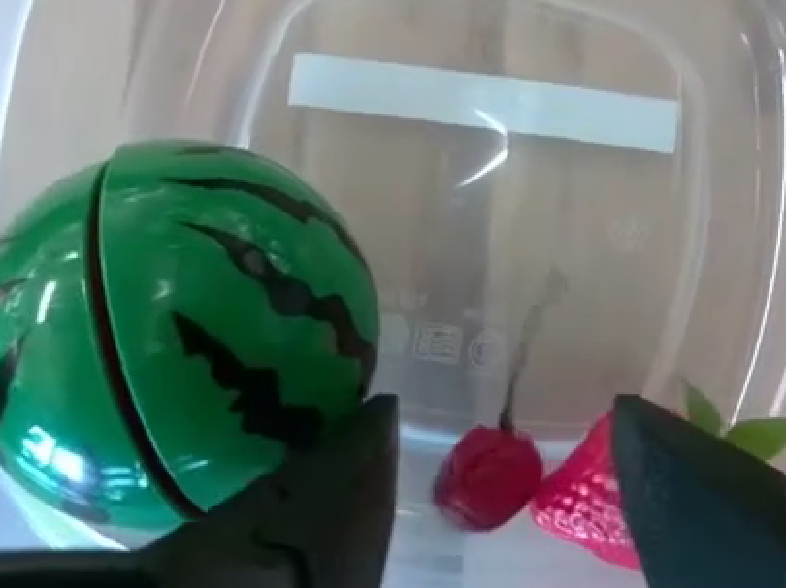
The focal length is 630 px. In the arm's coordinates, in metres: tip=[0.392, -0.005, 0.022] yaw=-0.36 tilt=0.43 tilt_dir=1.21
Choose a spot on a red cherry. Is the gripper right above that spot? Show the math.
Red cherry: at (486, 472)
Going straight down, the gripper lands at: (507, 414)
Gap right in the image: about -0.005 m
Gap up in the image: about -0.010 m
Image right, in the arm's axes = (cos(yaw), sin(yaw)) = (cos(-0.36), sin(-0.36)) = (0.936, -0.352)
Image up, in the arm's axes = (-sin(yaw), cos(yaw)) = (0.352, 0.936)
Move = gap right * image right + gap up * image up = -0.005 * (0.936, -0.352) + (-0.010) * (0.352, 0.936) = (-0.008, -0.008) m
Target = tip + move = (0.392, -0.005) + (-0.008, -0.008) = (0.384, -0.013) m
Distance to move = sqrt((-0.008)^2 + (-0.008)^2) = 0.011 m
Lined up (within 0.02 m)? 0.011 < 0.02, so yes
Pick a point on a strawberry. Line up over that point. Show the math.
Strawberry: at (583, 511)
Going straight down, the gripper lands at: (507, 414)
Gap right in the image: about 0.014 m
Gap up in the image: about -0.017 m
Image right, in the arm's axes = (cos(yaw), sin(yaw)) = (cos(-0.36), sin(-0.36)) = (0.936, -0.352)
Image up, in the arm's axes = (-sin(yaw), cos(yaw)) = (0.352, 0.936)
Move = gap right * image right + gap up * image up = 0.014 * (0.936, -0.352) + (-0.017) * (0.352, 0.936) = (0.007, -0.021) m
Target = tip + move = (0.392, -0.005) + (0.007, -0.021) = (0.399, -0.026) m
Distance to move = sqrt(0.007^2 + (-0.021)^2) = 0.022 m
Lined up already (within 0.02 m)? 0.022 >= 0.02, so no
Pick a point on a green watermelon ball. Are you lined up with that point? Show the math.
Green watermelon ball: at (167, 332)
Going straight down, the gripper lands at: (507, 414)
Gap right in the image: about -0.046 m
Gap up in the image: about 0.016 m
Image right, in the arm's axes = (cos(yaw), sin(yaw)) = (cos(-0.36), sin(-0.36)) = (0.936, -0.352)
Image up, in the arm's axes = (-sin(yaw), cos(yaw)) = (0.352, 0.936)
Move = gap right * image right + gap up * image up = -0.046 * (0.936, -0.352) + 0.016 * (0.352, 0.936) = (-0.037, 0.031) m
Target = tip + move = (0.392, -0.005) + (-0.037, 0.031) = (0.355, 0.026) m
Distance to move = sqrt((-0.037)^2 + 0.031^2) = 0.048 m
Lined up (within 0.02 m)? 0.048 >= 0.02, so no
